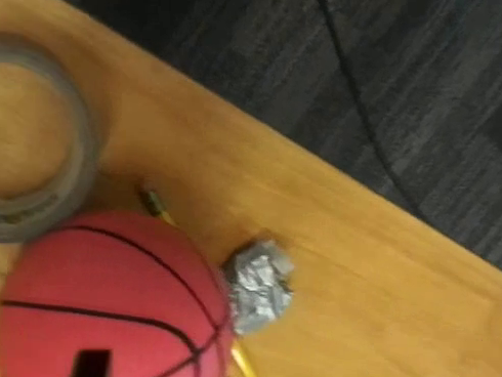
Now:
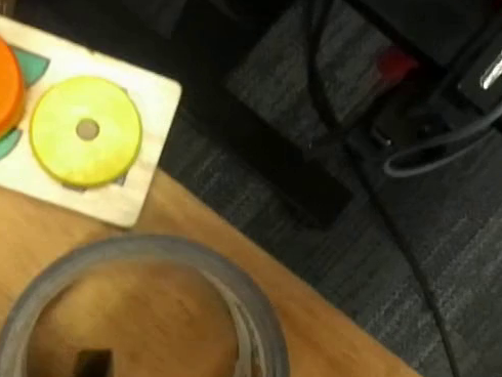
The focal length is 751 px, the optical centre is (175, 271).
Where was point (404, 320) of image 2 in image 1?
[290, 6]
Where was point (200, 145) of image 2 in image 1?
out of view
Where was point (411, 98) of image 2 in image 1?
out of view
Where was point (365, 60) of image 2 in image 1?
out of view
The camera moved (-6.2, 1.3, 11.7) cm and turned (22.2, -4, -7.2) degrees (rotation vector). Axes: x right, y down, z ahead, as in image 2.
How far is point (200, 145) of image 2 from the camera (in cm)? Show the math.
Match in image 1: out of view, so can't triangulate
Depth ≈ 115.4 cm
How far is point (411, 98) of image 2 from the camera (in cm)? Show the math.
Match in image 1: out of view, so can't triangulate
Depth ≈ 39.5 cm
